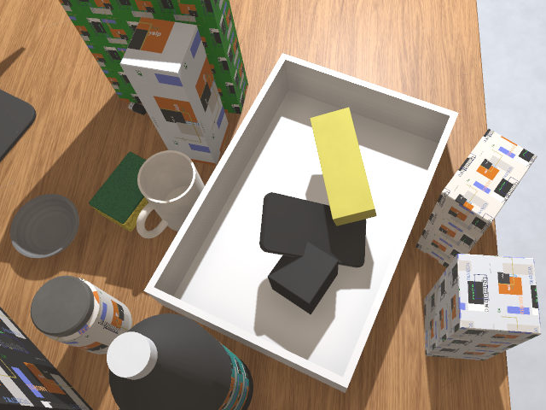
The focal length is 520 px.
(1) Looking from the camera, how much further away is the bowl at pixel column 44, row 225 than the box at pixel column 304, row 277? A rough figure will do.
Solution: Around 5 inches
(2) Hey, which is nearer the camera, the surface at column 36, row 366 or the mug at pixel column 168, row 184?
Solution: The surface at column 36, row 366
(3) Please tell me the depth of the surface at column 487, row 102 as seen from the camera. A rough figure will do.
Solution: Around 59 inches
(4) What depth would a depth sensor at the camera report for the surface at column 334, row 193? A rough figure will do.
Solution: Around 25 inches
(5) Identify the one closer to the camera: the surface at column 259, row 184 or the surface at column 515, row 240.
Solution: The surface at column 259, row 184
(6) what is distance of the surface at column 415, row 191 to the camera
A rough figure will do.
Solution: Around 28 inches
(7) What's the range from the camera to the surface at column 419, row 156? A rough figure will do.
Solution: Around 29 inches
